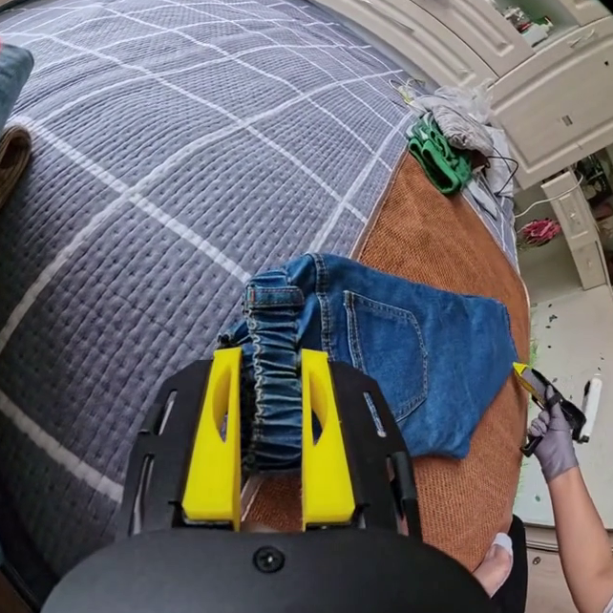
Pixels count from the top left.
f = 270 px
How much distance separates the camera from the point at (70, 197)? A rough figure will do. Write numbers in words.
twenty-three centimetres
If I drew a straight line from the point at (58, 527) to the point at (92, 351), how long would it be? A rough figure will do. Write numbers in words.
eighteen centimetres
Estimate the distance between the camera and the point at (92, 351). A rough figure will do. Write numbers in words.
twenty centimetres
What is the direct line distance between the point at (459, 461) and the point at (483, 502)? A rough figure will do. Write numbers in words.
nineteen centimetres
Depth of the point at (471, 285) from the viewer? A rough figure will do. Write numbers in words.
sixty-eight centimetres
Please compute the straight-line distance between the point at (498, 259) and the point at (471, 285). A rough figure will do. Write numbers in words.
forty centimetres
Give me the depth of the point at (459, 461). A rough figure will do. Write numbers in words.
forty-four centimetres
